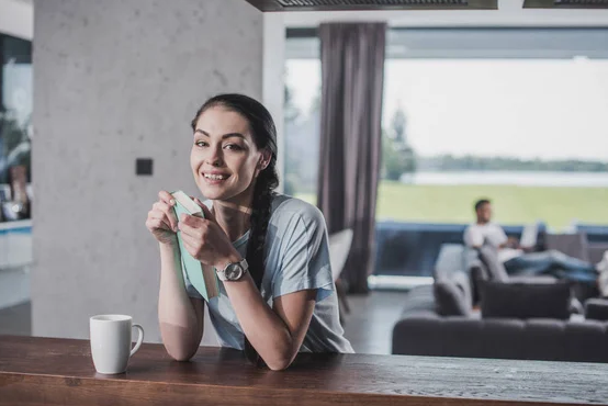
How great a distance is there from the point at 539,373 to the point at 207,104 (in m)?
0.98

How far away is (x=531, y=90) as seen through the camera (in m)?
8.89

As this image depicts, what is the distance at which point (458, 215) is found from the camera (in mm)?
9320

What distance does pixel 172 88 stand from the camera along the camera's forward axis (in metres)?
4.24

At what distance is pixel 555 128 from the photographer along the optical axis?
8959 millimetres

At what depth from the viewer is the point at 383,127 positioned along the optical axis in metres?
8.61

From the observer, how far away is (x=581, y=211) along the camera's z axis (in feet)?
29.6

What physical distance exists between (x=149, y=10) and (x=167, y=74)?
0.35m

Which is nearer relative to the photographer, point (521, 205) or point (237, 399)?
point (237, 399)

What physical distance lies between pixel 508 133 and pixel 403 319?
5.40 metres

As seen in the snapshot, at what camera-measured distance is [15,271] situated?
6.53 metres

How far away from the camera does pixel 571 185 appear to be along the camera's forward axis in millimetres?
9094

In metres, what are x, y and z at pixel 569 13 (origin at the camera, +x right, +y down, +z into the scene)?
(2.53, -1.81, 7.59)

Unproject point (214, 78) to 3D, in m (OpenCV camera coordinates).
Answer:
(-0.47, -0.66, 4.20)

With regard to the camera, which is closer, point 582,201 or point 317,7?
point 317,7

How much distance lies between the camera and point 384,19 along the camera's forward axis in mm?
8147

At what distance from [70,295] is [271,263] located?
2.82 m

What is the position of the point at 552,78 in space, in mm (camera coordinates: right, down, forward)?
(2763, -1385, 8839)

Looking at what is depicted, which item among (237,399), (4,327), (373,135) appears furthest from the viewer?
(373,135)

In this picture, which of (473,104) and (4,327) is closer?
(4,327)

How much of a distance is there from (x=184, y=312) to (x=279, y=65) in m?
2.69

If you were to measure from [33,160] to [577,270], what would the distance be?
4.33 metres

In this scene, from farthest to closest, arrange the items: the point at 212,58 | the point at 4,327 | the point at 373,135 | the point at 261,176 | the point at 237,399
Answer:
the point at 373,135 → the point at 4,327 → the point at 212,58 → the point at 261,176 → the point at 237,399
